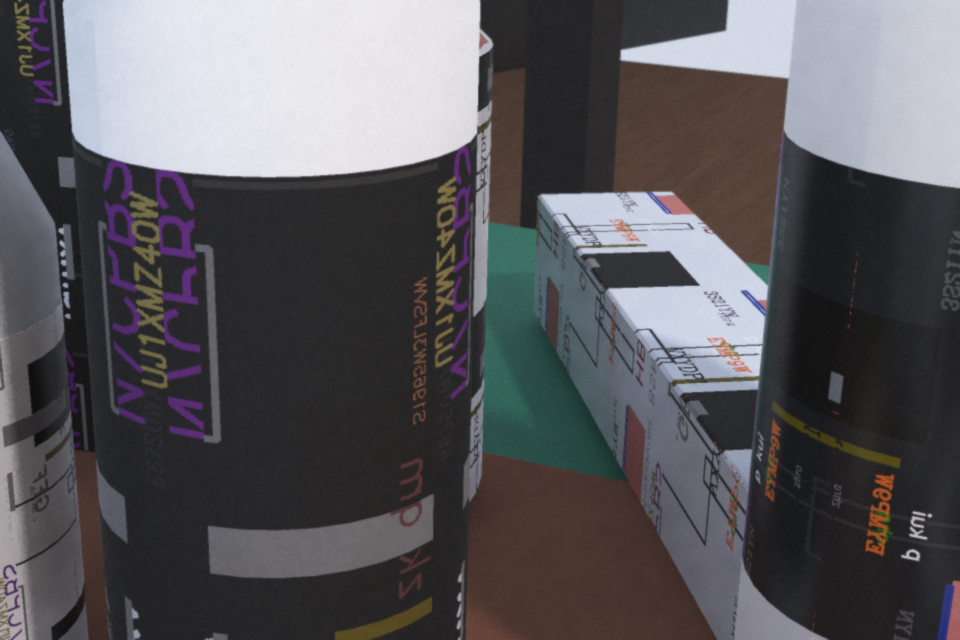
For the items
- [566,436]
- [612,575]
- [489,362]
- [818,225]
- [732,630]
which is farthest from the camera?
[489,362]

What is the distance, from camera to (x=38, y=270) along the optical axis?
9.94 inches

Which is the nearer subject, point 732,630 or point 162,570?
point 162,570

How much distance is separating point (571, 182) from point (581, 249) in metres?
1.462

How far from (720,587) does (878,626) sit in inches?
2.94

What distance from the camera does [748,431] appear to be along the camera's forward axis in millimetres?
307

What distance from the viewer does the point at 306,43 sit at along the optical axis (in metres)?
0.198

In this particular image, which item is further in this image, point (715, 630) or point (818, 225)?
point (715, 630)

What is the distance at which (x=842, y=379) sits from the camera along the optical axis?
0.221 metres

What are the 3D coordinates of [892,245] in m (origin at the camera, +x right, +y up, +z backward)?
(0.058, 0.010, -0.210)

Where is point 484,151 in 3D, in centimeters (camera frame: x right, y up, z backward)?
(0.1, 3.6, -32.3)

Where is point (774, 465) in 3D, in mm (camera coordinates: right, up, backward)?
(47, -23, -239)

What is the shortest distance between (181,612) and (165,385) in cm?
3.8

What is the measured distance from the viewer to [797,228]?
0.225 metres

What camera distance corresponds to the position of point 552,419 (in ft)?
1.351

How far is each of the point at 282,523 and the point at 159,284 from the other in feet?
0.131

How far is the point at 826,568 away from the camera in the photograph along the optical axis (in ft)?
0.760

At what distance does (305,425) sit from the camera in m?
0.217

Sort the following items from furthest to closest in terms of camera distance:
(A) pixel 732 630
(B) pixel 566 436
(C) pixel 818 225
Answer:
(B) pixel 566 436 > (A) pixel 732 630 > (C) pixel 818 225

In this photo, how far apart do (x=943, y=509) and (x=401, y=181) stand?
0.302 ft

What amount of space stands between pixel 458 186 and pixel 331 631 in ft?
0.233

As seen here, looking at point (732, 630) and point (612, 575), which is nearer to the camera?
point (732, 630)

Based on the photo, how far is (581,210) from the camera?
0.454 m
